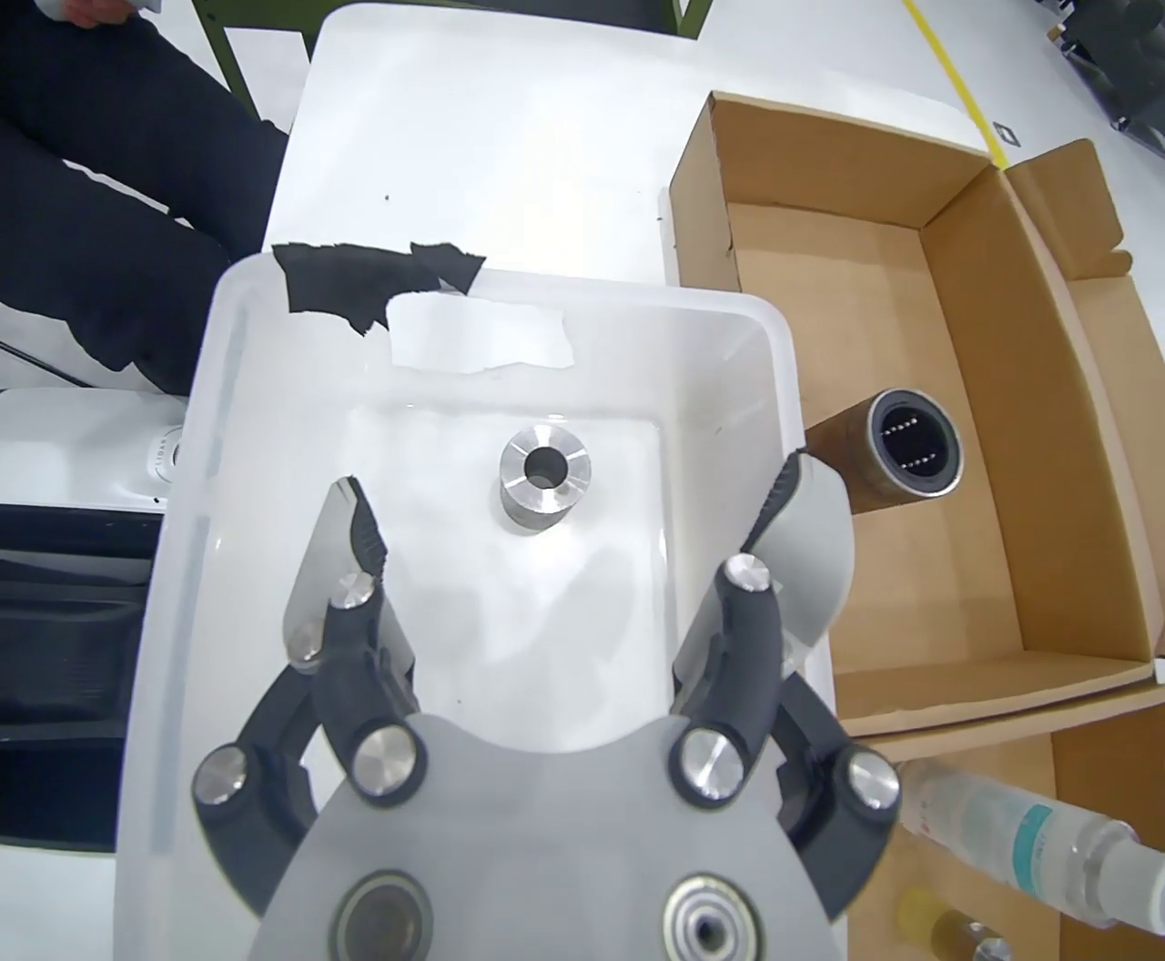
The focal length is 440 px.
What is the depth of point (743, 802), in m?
0.053
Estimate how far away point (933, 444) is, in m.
0.191
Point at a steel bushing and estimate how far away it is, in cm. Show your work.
Pixel: (546, 499)
Edges: (506, 445), (574, 504)
Apparent size = sqrt((574 - 506)^2 + (504 - 445)^2) = 90 px
Physical size ≈ 3.8 cm
Depth = focal length * physical size / apparent size = 440 * 3.8 / 90 = 18.6 cm
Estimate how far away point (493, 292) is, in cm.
15.0
